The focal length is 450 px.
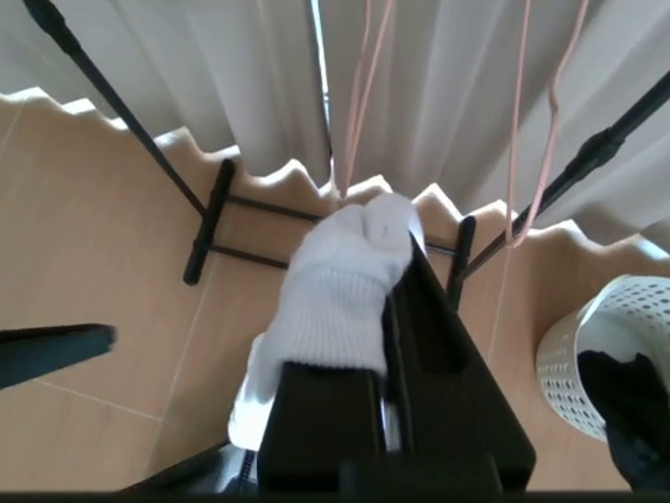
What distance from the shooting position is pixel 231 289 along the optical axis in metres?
1.354

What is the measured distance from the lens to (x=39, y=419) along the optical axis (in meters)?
1.277

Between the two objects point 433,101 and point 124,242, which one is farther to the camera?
point 124,242

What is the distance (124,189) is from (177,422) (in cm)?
74.8

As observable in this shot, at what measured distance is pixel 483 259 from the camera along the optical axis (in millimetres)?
1000

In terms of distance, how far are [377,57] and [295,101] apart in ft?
0.850

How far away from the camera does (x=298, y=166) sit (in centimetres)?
144.8

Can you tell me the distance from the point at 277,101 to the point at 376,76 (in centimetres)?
30.8

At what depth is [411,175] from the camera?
46.33 inches

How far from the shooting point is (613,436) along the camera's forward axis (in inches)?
35.69

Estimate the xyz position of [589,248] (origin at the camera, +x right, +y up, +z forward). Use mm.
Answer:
(760, 10, 1342)

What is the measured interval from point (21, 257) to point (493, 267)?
1.455 meters

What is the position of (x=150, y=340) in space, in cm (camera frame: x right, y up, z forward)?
(-54.1, -26.1, 132.4)

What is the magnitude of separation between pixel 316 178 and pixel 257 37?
20.23 inches

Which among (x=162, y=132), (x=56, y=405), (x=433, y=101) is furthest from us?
(x=162, y=132)

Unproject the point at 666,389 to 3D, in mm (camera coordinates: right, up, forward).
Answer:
(865, -358, 1168)

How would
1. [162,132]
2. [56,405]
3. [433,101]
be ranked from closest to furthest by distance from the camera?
[433,101]
[56,405]
[162,132]

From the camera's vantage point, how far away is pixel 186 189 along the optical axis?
3.826 feet

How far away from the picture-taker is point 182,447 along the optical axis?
124.2 cm

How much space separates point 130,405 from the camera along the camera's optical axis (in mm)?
1278

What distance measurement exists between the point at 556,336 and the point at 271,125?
0.900 metres

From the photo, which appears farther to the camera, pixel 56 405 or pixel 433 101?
pixel 56 405

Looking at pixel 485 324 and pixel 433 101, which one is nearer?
pixel 433 101
